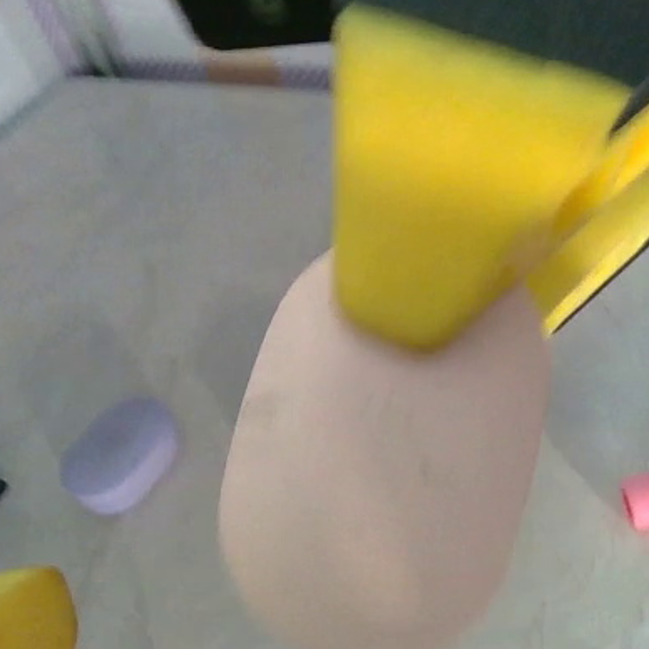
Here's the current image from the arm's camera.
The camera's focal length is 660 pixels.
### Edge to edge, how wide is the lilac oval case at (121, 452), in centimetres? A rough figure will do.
about 6 cm

